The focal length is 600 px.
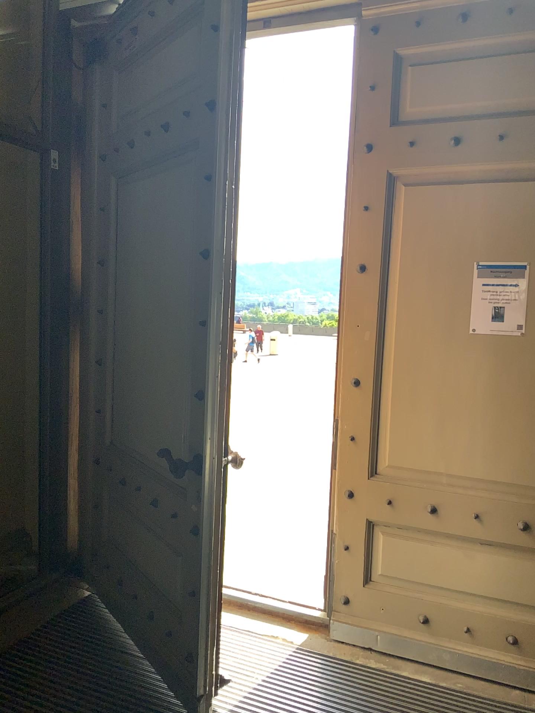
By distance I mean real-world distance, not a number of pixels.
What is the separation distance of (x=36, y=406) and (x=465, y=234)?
2391mm

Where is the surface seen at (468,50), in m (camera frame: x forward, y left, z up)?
(2.45, -0.83, 1.23)

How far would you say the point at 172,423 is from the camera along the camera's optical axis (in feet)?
8.04

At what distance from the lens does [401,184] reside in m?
2.59

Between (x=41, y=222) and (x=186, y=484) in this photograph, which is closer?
(x=186, y=484)

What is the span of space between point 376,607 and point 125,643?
1.15m

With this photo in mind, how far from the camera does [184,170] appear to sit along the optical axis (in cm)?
232

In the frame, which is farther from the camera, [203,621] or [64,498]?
[64,498]

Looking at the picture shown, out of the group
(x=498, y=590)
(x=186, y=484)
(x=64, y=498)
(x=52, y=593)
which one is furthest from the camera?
(x=64, y=498)

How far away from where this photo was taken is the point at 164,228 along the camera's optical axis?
2.49 metres

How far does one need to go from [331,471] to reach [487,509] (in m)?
0.69

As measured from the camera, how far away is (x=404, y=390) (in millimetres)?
2643

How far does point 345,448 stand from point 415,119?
58.1 inches

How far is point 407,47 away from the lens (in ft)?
8.35

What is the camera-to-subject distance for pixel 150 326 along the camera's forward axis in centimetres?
264

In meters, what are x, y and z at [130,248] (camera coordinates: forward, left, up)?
(2.81, 0.64, 0.48)

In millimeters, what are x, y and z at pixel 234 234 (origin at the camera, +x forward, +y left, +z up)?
(2123, 115, 409)

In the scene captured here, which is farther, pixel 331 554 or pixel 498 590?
pixel 331 554

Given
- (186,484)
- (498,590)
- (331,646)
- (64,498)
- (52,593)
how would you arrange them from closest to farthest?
(186,484), (498,590), (331,646), (52,593), (64,498)

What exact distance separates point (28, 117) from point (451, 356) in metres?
2.46

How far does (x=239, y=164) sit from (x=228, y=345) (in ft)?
2.12

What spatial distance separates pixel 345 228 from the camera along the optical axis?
2691 mm

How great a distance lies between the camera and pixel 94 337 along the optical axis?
3.16 m
